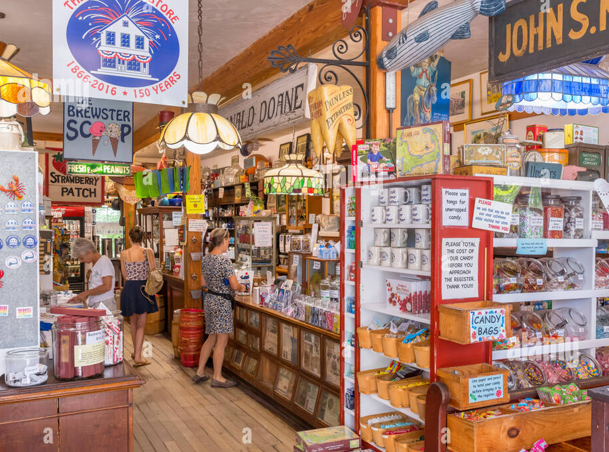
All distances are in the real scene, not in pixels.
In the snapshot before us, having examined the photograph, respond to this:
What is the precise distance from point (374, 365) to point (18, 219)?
2.39 metres

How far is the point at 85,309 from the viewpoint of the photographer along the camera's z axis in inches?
138

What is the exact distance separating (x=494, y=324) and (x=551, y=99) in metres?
1.42

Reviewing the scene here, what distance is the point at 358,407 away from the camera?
3792 mm

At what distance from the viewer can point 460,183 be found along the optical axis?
10.3 feet

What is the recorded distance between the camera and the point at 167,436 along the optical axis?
526 centimetres

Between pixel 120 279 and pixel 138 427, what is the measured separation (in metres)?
11.0

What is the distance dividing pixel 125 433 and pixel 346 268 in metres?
1.66

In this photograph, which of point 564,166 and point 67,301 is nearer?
point 564,166

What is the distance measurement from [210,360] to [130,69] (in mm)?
5264

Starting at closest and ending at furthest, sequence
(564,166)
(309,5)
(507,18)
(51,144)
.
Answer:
(507,18), (564,166), (309,5), (51,144)

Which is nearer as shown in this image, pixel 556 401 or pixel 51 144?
pixel 556 401

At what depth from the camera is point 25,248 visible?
3719mm

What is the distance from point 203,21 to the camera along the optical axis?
18.4ft

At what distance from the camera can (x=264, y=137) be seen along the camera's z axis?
913 centimetres

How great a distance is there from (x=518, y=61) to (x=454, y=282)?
3.91ft

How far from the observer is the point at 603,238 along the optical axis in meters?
3.67

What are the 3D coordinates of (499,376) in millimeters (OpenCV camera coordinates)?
(1012, 782, 2999)

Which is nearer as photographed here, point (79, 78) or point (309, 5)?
point (79, 78)

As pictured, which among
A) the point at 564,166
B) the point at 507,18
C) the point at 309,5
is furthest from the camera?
the point at 309,5

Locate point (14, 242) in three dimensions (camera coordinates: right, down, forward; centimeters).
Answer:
(-174, 10, 367)

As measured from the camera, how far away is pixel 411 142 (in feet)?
11.6

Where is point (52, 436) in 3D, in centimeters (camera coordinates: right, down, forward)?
(-136, 114, 334)
